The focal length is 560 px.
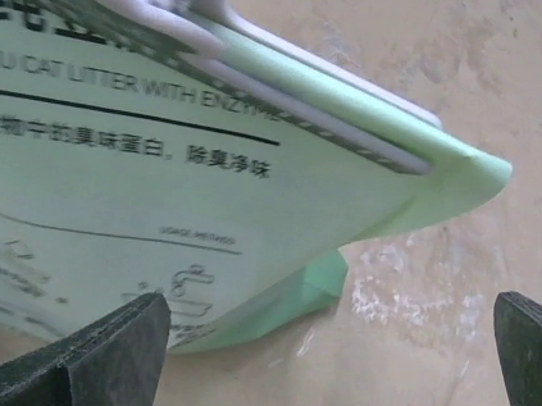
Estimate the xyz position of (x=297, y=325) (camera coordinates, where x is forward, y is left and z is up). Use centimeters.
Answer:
(28.6, -1.4, -6.4)

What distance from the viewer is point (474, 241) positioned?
12.40 inches

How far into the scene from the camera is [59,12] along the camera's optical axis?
0.366ft

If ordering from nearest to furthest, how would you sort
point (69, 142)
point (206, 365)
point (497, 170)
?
point (497, 170) → point (69, 142) → point (206, 365)

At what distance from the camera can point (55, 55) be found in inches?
4.70

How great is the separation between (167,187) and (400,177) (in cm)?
5.6

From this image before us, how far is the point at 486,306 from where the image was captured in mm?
296

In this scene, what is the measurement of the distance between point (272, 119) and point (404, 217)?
3.9 cm

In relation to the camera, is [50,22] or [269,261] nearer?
[50,22]

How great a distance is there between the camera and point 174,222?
14.6cm

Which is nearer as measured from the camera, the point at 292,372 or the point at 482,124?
the point at 292,372

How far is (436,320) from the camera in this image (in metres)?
0.29

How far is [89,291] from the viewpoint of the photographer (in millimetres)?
176

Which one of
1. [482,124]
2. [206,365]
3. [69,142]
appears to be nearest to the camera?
[69,142]

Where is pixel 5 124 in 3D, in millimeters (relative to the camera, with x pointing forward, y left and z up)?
(135, 59, 17)

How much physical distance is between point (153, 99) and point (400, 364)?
209 mm

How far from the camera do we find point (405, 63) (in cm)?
37.7

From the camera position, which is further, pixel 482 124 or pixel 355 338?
pixel 482 124

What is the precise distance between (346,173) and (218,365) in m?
0.18

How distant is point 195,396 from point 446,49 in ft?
0.93

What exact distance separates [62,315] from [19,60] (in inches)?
3.83

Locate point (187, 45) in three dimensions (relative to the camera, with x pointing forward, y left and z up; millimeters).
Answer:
(105, 15, 28)

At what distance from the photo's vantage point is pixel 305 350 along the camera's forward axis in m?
0.28
